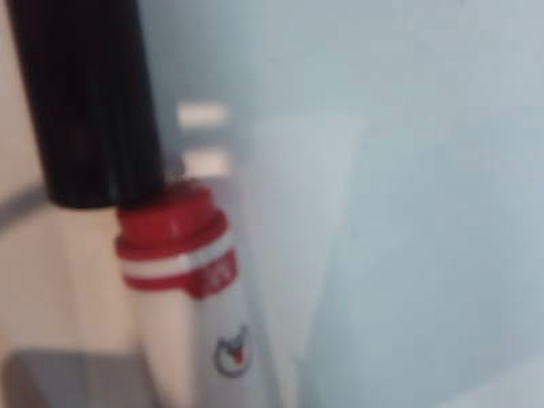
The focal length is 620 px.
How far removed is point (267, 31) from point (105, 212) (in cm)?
3.5

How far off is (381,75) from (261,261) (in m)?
0.03

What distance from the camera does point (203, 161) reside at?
87 mm

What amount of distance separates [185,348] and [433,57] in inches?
1.92

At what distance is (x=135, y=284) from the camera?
0.255 feet

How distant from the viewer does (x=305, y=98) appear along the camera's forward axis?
0.273ft

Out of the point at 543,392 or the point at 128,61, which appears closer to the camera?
the point at 128,61

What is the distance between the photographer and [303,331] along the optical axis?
95 millimetres

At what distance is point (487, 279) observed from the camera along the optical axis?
9.0cm

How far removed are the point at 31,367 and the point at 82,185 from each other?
43 mm

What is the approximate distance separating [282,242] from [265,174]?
11 mm

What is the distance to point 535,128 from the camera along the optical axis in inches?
3.23

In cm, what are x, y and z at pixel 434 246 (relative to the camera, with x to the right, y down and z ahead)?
(2.3, 0.6, 8.9)

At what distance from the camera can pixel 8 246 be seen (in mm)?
94

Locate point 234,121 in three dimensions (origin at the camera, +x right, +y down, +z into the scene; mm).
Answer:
(-5, -11, 85)

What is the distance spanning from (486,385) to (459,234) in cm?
2.6

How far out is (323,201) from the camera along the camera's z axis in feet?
0.29

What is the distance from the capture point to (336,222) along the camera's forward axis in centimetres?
8.9

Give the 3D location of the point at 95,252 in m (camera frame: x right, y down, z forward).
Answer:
(-0.027, 0.007, 0.094)
